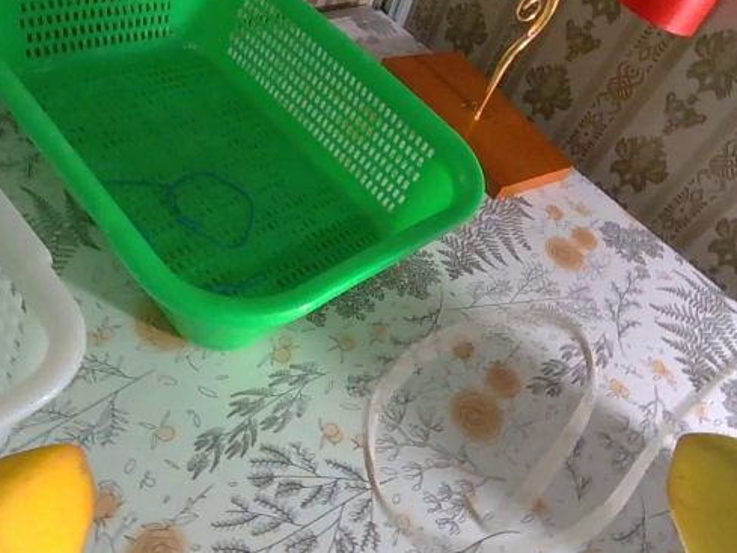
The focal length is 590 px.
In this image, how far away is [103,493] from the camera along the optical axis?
1.021 feet

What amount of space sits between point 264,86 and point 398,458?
1.168 feet

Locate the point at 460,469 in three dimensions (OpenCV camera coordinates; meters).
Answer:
(0.060, 0.125, 0.385)

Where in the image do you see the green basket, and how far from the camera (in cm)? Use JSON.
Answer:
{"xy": [335, 97], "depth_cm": 49.6}

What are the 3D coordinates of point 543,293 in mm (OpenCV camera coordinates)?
(153, 14, 514)

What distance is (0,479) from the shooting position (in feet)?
0.263

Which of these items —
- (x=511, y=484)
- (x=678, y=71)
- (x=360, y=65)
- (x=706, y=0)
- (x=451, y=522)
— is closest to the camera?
(x=451, y=522)

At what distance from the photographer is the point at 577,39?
66.4 cm

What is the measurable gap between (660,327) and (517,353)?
167 mm

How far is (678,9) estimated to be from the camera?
0.506 metres

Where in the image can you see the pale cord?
(590,398)

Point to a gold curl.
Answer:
(532, 3)

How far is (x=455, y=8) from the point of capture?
0.754 meters

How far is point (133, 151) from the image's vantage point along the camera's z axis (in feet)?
1.508

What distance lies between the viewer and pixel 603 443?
0.434 metres

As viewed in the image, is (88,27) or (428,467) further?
(88,27)

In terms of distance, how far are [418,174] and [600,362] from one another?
0.216m

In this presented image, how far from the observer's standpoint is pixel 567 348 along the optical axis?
0.481 meters

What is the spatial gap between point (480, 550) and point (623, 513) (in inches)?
4.58
